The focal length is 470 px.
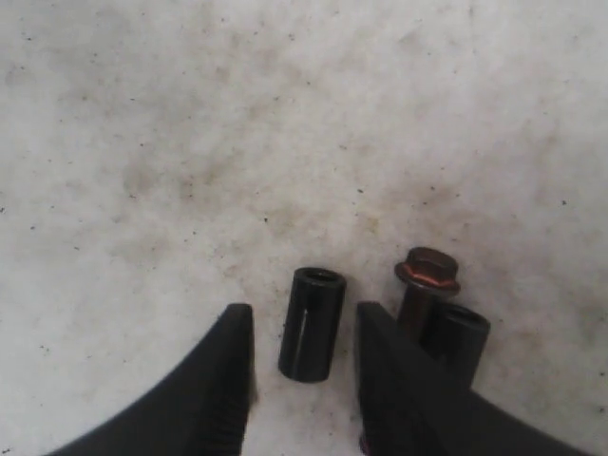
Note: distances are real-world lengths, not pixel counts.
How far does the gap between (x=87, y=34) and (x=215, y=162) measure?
2.45 inches

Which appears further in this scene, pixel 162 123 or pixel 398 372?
pixel 162 123

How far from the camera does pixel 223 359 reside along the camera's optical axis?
0.087m

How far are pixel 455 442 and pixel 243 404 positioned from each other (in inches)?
2.14

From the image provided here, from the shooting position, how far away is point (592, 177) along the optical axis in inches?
5.65

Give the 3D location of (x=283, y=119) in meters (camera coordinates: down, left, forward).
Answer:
(-0.029, 0.007, 0.155)

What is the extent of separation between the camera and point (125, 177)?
0.545 feet

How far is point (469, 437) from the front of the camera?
0.208 feet

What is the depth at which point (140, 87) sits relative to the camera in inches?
6.36

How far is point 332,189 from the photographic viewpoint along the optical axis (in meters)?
0.156

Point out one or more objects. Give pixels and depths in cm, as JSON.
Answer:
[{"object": "loose sleeve", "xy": [313, 324], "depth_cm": 14.7}]

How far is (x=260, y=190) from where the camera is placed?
16.0 centimetres

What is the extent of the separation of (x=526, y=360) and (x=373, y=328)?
82mm

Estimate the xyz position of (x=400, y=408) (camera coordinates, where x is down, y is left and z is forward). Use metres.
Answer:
(0.033, -0.016, 0.077)

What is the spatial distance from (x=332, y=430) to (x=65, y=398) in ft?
0.339

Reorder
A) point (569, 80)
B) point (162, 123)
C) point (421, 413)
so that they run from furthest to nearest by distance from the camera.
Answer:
point (162, 123), point (569, 80), point (421, 413)

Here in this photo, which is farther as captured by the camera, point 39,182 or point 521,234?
point 39,182

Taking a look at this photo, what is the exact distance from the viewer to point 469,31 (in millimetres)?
144
